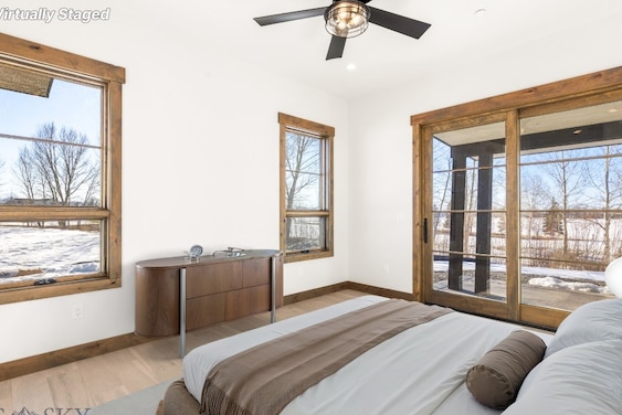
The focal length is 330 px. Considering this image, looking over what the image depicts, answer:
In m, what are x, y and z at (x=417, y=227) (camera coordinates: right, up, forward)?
(1.42, -0.28, 4.42)

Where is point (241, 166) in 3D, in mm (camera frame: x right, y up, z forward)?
(-829, 493, 3924)

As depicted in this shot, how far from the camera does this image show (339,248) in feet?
17.0

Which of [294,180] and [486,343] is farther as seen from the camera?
[294,180]

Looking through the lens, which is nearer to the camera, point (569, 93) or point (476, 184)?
point (569, 93)

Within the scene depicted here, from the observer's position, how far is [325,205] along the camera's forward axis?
5037mm

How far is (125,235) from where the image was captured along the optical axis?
2.99 metres

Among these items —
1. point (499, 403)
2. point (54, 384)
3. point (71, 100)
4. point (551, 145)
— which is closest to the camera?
point (499, 403)

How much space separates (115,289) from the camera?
9.61 feet

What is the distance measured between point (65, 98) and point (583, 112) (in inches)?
192

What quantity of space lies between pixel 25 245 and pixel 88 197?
58 cm

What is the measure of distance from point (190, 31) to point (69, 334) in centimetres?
299

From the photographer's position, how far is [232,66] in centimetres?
385

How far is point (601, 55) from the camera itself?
3150mm

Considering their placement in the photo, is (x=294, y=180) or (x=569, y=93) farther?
(x=294, y=180)

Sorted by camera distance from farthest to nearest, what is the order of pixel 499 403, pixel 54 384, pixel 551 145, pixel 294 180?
pixel 294 180 > pixel 551 145 > pixel 54 384 > pixel 499 403

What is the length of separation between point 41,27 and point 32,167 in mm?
1107

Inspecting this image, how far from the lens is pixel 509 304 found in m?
3.72

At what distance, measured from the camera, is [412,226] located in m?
4.47

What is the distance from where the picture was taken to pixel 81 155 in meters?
2.87

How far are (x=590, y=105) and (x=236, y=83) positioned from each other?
374cm

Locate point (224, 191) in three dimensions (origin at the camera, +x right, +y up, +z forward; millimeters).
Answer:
(-985, 182, 3761)

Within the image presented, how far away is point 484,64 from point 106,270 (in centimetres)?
455
